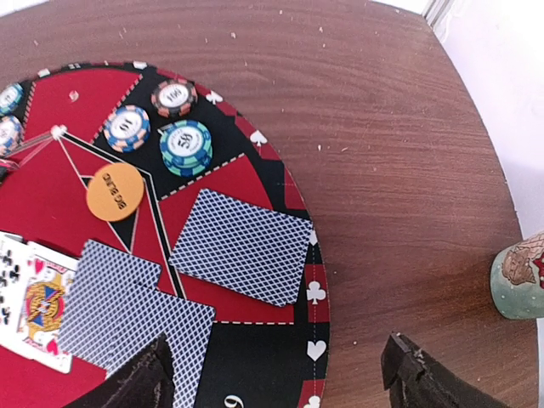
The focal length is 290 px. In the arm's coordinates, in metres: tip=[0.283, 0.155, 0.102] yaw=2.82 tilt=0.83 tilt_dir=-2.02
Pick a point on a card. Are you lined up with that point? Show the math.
Card: pixel (246, 248)
Where the gripper would land if lowered straight down: (261, 338)
Gap right in the picture: about -0.010 m
Gap up in the picture: about 0.063 m
Picture right, in the arm's axes = (cos(yaw), sin(yaw)) = (cos(2.82), sin(2.82)) = (-0.949, 0.316)
Picture up, in the arm's axes = (-sin(yaw), cos(yaw)) = (-0.316, -0.949)
Move = gap right * picture right + gap up * picture up = -0.010 * (-0.949, 0.316) + 0.063 * (-0.316, -0.949) = (-0.010, -0.063) m
Target = tip + move = (0.283, 0.155) + (-0.010, -0.063) = (0.273, 0.092) m
Distance to move = sqrt((-0.010)^2 + (-0.063)^2) = 0.064 m
Lined up (within 0.02 m)? 0.064 >= 0.02, so no
